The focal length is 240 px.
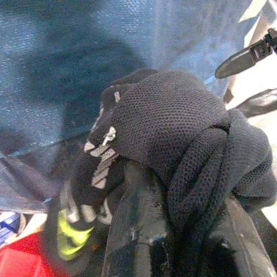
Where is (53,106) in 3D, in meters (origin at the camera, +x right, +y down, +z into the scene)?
(-0.102, -0.038, 0.283)

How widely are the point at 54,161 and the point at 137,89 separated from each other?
315 millimetres

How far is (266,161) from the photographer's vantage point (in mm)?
75

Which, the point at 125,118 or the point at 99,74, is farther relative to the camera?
the point at 99,74

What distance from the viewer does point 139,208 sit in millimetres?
61

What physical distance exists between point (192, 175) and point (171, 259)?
0.070ft

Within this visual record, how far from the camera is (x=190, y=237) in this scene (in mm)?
60

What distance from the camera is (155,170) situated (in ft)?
0.236

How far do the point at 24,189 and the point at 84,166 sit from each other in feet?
1.096

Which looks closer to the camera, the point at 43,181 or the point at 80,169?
the point at 80,169

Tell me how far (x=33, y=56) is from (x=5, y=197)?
0.283 metres

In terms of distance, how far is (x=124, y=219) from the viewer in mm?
62

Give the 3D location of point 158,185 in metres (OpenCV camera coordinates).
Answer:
(0.006, 0.014, 0.069)

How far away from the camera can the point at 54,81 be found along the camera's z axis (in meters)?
0.258

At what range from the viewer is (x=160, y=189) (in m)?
0.068

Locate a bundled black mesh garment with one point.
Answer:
(177, 126)

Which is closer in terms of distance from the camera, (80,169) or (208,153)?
(208,153)

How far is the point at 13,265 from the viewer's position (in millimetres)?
312
